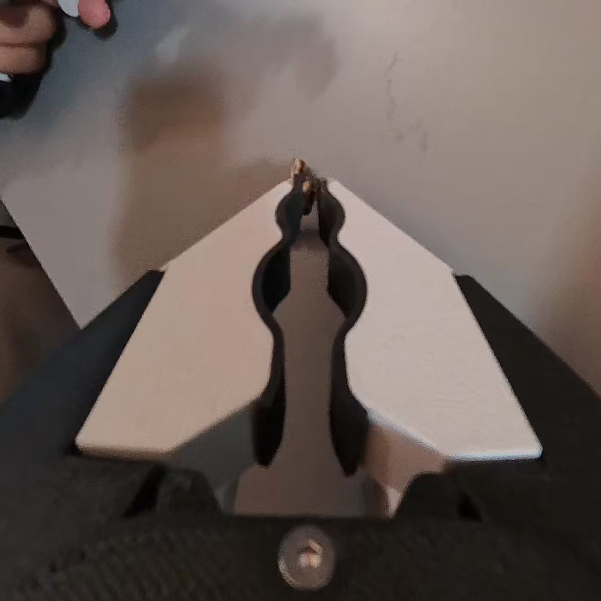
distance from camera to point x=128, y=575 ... 54 mm
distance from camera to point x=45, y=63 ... 283 mm
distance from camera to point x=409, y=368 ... 78 mm
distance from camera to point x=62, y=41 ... 273 mm
